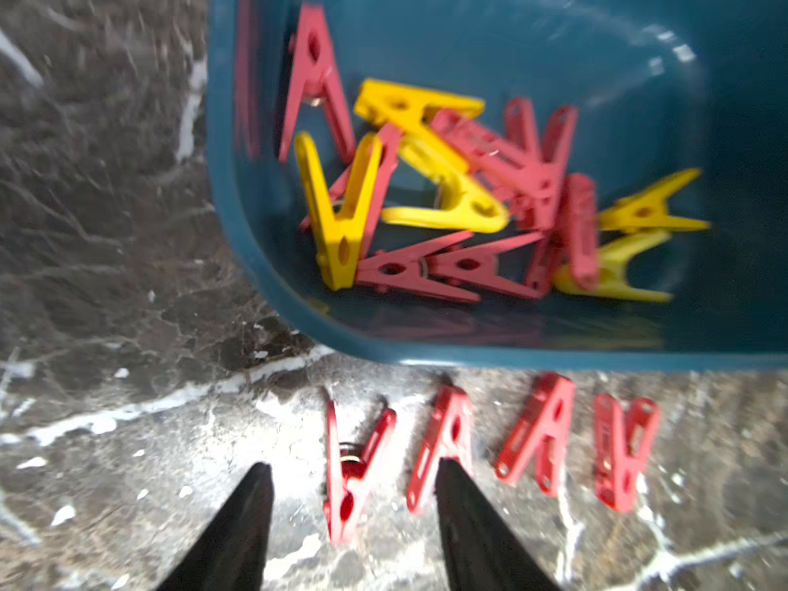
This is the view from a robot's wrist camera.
Query: TCP to the storage box seen at [550, 359], side/vertical/depth components in millimetres?
Result: 56 mm to the right, 29 mm up and 12 mm forward
Query: TCP to the red clothespin seen at [343, 503], side/vertical/depth components in millimetres?
Result: 3 mm to the left, 57 mm down and 27 mm forward
